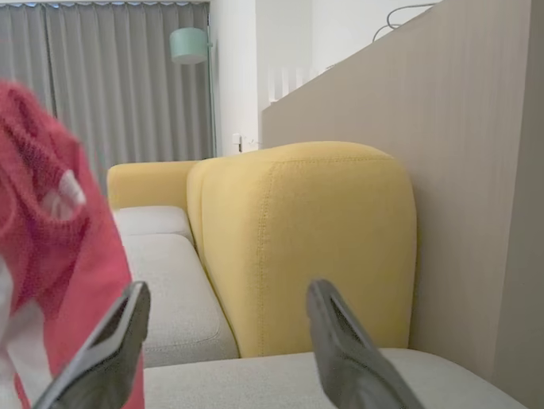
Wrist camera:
Operator: What distance separates the surface at (452, 403) from the camera, in metres?
Robot: 0.46
Operator: Which is the closer of the two, the surface at (161, 150) or the yellow cushion seen at (301, 243)?
Robot: yellow cushion seen at (301, 243)
Operator: Depth to the surface at (86, 68), please. In metres, please.
Robot: 3.31
Operator: In this picture, how far from the camera is the tall beige panel seen at (476, 180), in metres?
Robot: 0.58
Operator: Find the depth of the surface at (182, 105). In metres, please.
Robot: 3.52
Operator: Give me the depth of the surface at (169, 188). In metres, please.
Robot: 2.72
Operator: Distance, the yellow cushion seen at (301, 243) to the tall beige panel seen at (476, 180), in metres?
Robot: 0.26
Operator: What's the depth to the surface at (393, 336), in metres?
Robot: 0.69
